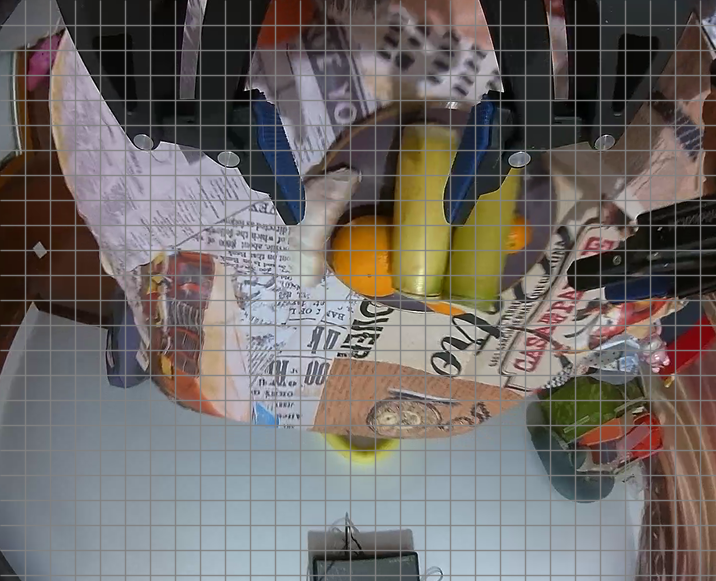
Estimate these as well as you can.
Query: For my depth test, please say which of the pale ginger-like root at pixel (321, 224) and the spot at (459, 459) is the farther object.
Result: The spot at (459, 459).
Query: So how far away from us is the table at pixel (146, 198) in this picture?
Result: 209mm.
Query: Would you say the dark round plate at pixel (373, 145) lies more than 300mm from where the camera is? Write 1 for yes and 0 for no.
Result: 0
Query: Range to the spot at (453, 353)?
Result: 396mm.
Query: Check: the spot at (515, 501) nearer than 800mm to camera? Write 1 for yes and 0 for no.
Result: 0
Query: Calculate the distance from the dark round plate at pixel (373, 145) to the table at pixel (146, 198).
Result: 195mm.
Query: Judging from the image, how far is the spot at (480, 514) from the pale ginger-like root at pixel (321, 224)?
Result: 1406mm.
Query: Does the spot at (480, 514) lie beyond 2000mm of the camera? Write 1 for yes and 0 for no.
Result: 0
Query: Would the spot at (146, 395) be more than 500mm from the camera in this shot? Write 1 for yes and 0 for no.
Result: 1
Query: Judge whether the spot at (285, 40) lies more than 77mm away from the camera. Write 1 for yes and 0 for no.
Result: 1
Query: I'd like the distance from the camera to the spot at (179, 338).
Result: 351mm.
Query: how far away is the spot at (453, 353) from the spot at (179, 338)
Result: 369mm.
